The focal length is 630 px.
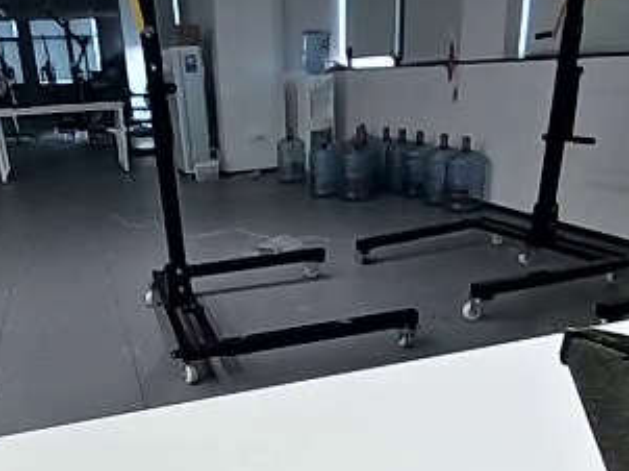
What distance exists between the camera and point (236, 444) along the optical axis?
0.40 meters

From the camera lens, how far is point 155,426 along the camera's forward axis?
0.42m

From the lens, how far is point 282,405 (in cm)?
44.6

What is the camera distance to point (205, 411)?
1.436 feet

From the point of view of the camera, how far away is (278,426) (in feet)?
1.38

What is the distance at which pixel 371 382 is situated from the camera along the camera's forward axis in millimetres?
482

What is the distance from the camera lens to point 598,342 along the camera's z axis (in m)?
0.09

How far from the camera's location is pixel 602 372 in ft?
0.29
